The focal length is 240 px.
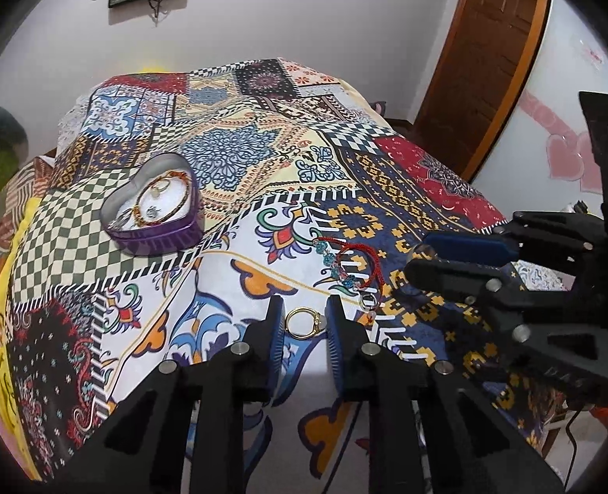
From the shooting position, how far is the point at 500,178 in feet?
2.752

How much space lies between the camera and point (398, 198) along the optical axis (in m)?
0.226

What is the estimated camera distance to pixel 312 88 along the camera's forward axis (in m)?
0.540

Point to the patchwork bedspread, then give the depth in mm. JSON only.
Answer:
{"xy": [243, 154], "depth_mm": 248}

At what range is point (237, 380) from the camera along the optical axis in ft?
0.221

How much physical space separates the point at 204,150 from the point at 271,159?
89 millimetres

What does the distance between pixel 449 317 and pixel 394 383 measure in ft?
0.268

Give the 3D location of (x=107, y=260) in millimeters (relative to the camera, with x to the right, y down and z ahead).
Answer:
(-180, 13, 166)

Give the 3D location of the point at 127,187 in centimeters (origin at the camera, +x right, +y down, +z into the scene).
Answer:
(-16.6, -5.5, 17.7)

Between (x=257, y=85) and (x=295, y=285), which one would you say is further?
(x=257, y=85)

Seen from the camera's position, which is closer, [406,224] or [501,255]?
[501,255]

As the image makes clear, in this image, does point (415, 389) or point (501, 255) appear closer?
point (415, 389)

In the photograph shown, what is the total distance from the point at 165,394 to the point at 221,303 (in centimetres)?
7.5

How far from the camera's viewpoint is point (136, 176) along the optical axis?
0.597ft

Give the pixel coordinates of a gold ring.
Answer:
(304,323)

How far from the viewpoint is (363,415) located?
0.086m

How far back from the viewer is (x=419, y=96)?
1.674 m

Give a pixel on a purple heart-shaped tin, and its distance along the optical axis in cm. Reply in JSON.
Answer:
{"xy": [153, 221], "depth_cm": 16.6}

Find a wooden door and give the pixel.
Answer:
(482, 68)

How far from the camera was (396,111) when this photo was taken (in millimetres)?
1808

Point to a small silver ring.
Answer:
[368, 301]

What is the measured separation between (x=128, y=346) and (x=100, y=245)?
0.377ft
